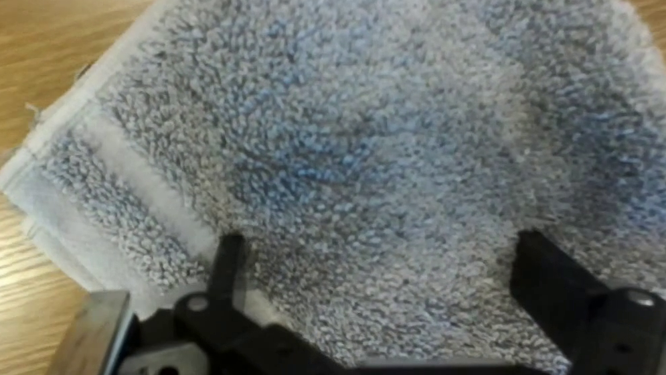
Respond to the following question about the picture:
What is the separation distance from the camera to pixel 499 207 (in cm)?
16.4

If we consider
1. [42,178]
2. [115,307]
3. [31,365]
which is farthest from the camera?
[31,365]

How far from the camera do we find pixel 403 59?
0.487 feet

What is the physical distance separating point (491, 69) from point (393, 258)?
0.219 ft

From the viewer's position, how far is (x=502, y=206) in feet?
0.537

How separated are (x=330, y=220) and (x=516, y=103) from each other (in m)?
0.067

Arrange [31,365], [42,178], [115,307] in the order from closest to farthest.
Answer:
[115,307] → [42,178] → [31,365]

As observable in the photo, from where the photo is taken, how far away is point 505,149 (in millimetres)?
158

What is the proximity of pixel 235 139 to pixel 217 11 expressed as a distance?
1.49 inches

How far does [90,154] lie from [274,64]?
2.50 inches

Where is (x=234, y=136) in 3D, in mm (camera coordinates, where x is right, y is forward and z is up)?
(-31, 152, 16)

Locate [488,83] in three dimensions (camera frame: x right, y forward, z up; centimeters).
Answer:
(4.6, 15.2, 3.1)

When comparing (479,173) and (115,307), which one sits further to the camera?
(479,173)

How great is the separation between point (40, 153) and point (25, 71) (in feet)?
0.109

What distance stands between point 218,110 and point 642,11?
12.9 cm

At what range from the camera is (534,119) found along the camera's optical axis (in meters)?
0.156

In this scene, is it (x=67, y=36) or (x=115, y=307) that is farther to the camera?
(x=67, y=36)

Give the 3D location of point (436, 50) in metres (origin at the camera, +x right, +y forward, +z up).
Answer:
(0.030, 0.149, 0.040)

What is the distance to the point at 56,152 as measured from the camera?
0.482ft

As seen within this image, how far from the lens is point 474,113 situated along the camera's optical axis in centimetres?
15.4

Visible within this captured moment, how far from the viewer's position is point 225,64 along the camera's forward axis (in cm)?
14.5

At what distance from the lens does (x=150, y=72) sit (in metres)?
0.145
